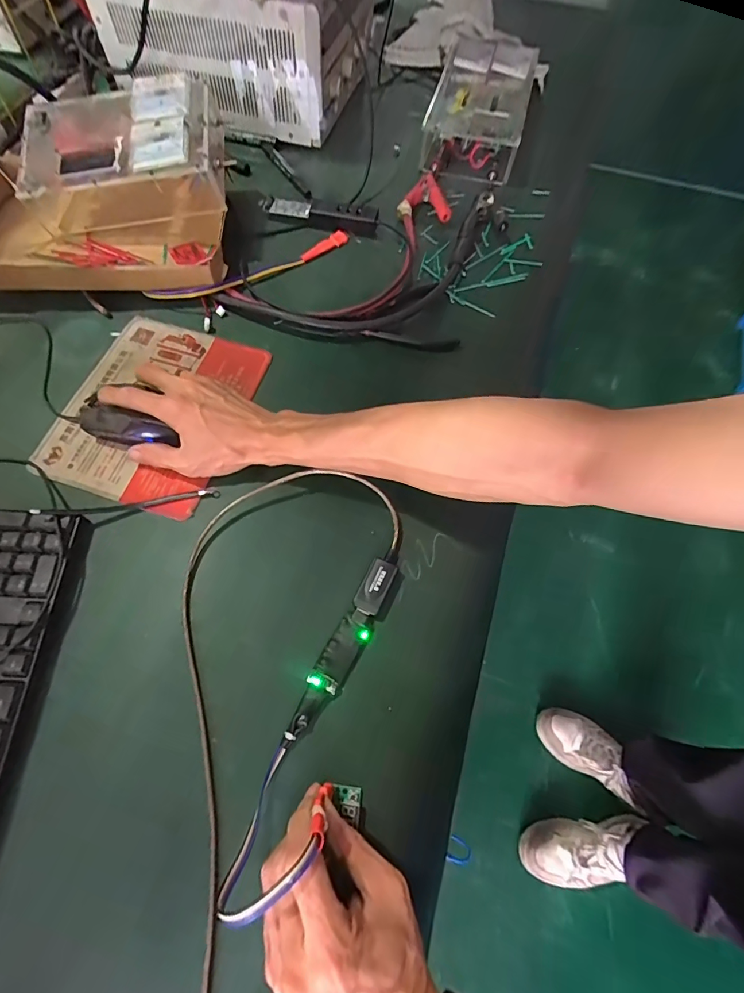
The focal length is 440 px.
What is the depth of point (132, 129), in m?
0.475
